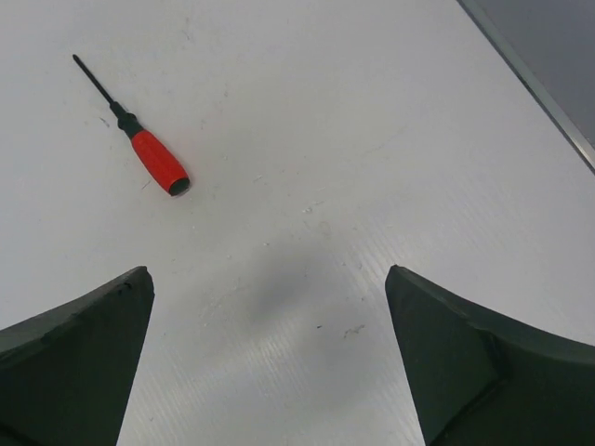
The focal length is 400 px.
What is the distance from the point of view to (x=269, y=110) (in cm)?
31.2

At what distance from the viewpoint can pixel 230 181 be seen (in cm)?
30.5

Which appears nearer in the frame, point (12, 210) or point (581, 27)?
point (581, 27)

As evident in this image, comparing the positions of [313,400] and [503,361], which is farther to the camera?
[313,400]

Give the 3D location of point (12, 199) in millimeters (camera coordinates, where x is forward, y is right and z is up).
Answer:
(317, -237, 20)

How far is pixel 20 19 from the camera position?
0.346 m

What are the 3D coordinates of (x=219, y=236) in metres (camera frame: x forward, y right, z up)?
(0.299, -0.059, -0.010)

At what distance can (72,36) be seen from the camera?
338 millimetres

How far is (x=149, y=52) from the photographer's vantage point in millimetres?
329

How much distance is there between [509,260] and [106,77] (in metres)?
0.343

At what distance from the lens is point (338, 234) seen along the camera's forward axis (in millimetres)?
292

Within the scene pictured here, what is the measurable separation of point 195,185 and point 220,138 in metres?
0.041

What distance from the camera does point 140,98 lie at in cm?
32.3

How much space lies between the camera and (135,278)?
0.433ft

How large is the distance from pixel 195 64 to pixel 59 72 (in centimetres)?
12.3

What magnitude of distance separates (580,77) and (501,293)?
0.526 ft

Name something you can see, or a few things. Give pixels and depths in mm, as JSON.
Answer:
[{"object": "screwdriver", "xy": [149, 154], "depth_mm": 295}]

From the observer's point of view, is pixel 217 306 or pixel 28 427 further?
pixel 217 306
